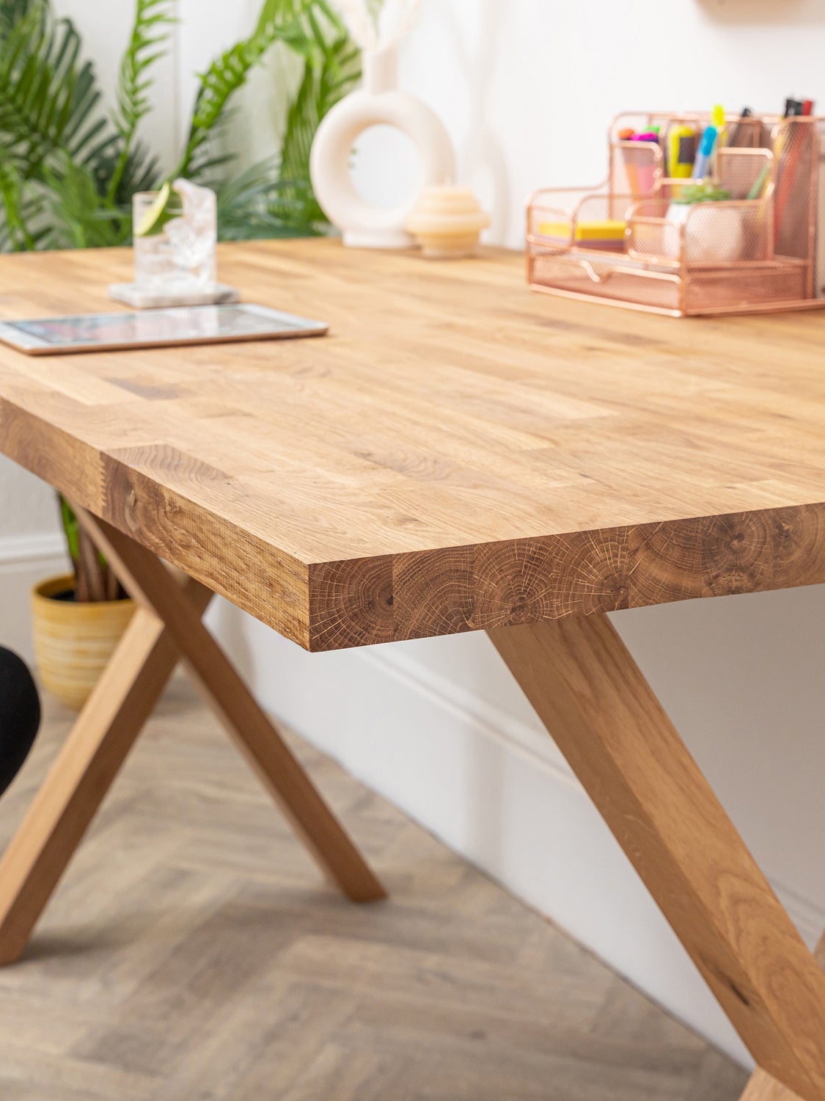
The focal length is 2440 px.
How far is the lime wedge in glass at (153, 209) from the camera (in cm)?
221.1
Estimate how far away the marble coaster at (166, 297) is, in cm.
215.4
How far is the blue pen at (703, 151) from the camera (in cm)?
210.4
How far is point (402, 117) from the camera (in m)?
2.567
